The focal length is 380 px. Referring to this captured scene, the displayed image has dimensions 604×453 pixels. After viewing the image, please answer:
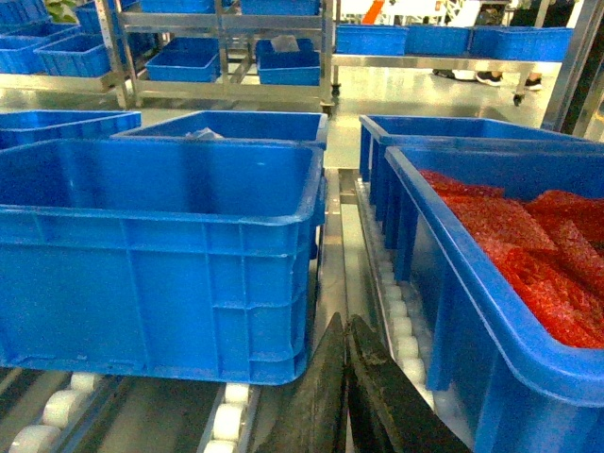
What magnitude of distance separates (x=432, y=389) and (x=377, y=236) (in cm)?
35.1

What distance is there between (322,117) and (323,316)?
60.3 cm

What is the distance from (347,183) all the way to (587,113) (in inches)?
22.34

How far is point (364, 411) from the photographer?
82 millimetres

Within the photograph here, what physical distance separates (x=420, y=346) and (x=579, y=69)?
0.735 m

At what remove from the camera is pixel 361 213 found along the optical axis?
78.9 centimetres

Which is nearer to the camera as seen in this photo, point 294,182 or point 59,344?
point 59,344

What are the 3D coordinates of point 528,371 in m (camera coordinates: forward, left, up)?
(0.163, -0.095, -0.060)

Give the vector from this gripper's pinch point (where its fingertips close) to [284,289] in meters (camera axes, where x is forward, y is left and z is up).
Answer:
(0.208, 0.028, -0.022)

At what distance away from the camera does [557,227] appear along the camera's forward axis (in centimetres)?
48.5

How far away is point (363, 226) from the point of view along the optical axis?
0.728 meters

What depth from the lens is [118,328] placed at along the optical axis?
33.5cm

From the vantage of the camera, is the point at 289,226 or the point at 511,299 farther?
the point at 289,226

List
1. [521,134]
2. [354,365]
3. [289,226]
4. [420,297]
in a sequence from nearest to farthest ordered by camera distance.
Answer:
[354,365] → [289,226] → [420,297] → [521,134]

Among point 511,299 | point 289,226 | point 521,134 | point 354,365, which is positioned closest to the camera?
point 354,365

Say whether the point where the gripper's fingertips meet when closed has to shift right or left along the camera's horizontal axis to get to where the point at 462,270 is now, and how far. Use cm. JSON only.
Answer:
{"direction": "right", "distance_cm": 8.9}

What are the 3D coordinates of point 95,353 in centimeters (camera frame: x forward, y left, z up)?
(35.1, 19.7, -11.1)

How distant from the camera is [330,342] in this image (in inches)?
3.33

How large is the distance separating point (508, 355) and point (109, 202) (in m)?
0.640

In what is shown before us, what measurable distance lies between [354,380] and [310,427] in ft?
0.084

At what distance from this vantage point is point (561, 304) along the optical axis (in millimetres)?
290

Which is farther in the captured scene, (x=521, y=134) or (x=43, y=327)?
(x=521, y=134)

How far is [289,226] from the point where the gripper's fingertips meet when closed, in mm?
189

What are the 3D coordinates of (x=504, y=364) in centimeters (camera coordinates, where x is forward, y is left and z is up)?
(19.9, -10.3, -6.9)

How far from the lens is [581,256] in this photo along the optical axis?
429 millimetres

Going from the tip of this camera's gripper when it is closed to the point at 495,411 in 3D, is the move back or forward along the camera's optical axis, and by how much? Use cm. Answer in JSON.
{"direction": "forward", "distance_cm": 12.2}

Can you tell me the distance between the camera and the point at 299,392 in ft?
0.236
